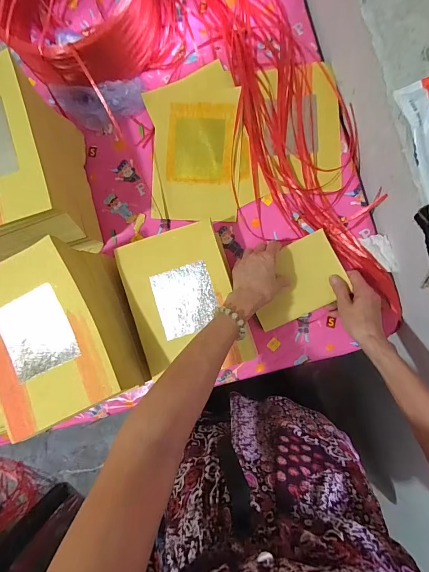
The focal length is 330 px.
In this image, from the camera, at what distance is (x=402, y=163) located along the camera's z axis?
1.487 ft

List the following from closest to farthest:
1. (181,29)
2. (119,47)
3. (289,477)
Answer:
(289,477) → (119,47) → (181,29)

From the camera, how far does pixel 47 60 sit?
0.519 m

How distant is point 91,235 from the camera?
58.0cm

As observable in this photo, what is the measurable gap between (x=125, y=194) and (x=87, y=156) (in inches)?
4.05

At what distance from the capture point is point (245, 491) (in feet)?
1.254

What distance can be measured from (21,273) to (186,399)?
288 millimetres

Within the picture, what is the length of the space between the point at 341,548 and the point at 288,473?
12.7 cm

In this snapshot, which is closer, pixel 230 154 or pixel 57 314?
pixel 57 314

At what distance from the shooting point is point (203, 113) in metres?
0.593

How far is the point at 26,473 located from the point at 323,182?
1559 mm

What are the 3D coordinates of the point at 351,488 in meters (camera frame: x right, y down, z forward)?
(0.174, 0.257, 0.416)

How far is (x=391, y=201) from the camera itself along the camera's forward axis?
0.513 metres

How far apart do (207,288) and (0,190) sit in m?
0.308

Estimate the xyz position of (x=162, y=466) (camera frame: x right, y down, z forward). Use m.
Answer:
(-0.044, 0.153, 0.276)

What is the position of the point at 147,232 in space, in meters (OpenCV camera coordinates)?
(-0.122, -0.098, 0.601)

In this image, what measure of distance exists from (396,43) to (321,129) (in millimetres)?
153

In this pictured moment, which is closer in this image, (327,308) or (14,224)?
(14,224)

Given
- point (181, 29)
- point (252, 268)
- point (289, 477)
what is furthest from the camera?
point (181, 29)

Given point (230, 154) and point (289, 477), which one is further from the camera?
point (230, 154)

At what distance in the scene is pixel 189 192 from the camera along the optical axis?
1.962 ft

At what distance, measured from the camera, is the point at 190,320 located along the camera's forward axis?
1.678 ft

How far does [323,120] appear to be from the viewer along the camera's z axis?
571mm
